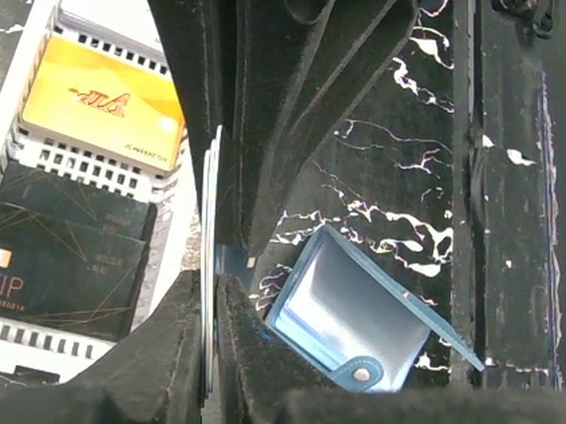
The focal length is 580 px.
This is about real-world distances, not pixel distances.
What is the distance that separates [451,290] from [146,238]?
0.227 metres

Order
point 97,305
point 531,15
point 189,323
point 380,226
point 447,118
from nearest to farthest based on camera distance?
1. point 189,323
2. point 97,305
3. point 380,226
4. point 447,118
5. point 531,15

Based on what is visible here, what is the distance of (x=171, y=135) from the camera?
33.0 centimetres

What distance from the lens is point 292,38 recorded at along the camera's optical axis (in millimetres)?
110

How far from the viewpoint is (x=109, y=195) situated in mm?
317

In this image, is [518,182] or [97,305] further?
[518,182]

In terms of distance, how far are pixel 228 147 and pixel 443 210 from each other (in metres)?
0.331

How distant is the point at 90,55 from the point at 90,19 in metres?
0.023

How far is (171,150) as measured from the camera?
0.328m

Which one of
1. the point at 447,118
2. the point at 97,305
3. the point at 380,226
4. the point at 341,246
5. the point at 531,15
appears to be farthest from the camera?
the point at 531,15

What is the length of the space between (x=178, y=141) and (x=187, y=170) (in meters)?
0.023

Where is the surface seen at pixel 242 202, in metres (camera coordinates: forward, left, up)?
(0.140, 0.010, 0.002)

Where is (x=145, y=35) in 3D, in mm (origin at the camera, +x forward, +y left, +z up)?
(339, 83, 105)

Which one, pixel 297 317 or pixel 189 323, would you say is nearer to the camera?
pixel 189 323

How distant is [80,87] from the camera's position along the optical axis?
1.019 ft

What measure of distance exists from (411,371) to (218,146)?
30.5cm

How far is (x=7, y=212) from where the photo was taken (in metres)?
0.283

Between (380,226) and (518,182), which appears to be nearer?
(380,226)

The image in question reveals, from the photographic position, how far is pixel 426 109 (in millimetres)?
456

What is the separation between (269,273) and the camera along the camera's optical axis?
362mm

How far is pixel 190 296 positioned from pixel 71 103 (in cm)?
22.1

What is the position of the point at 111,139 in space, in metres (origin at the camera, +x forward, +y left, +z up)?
(0.313, 0.095, 0.040)

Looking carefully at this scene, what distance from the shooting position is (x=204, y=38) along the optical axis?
12.0 centimetres
